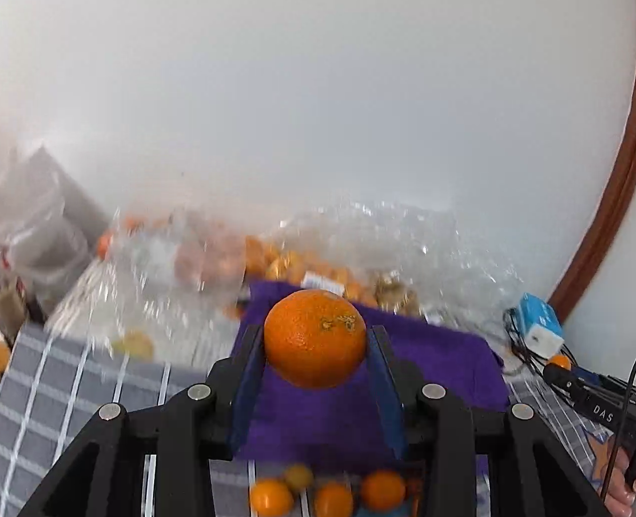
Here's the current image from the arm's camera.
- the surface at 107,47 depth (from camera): 308 mm
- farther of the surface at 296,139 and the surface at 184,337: the surface at 296,139
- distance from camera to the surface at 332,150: 436 mm
